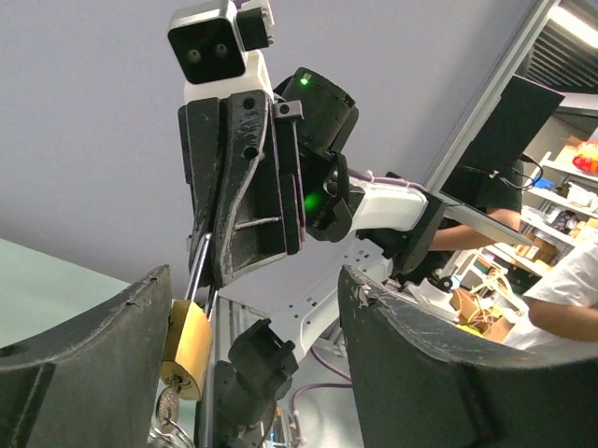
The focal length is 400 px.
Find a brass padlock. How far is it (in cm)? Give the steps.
Pixel: (188, 340)
Opposite edges: (179, 391), (196, 303)
Apparent size = sqrt((196 - 179)^2 + (391 - 303)^2) = 90 px
True size: about 3.1 cm
Depth = focal length * true size / apparent size = 400 * 3.1 / 90 = 13.8 cm
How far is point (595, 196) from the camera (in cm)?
355.1
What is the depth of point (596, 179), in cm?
352.8
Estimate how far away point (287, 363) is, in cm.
51.1
